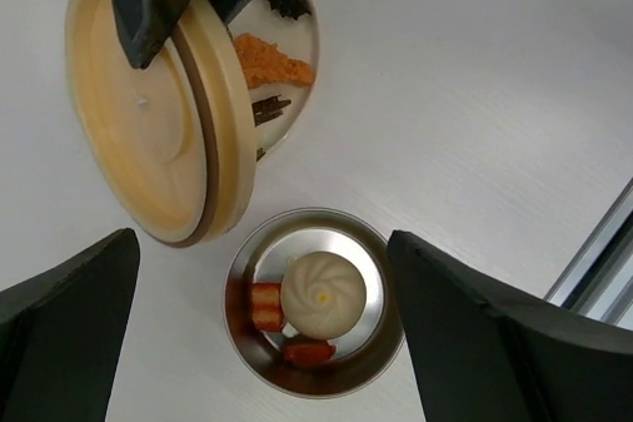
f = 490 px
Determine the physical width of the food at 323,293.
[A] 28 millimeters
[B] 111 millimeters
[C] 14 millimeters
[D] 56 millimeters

D

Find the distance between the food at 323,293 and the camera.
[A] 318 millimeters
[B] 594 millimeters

A

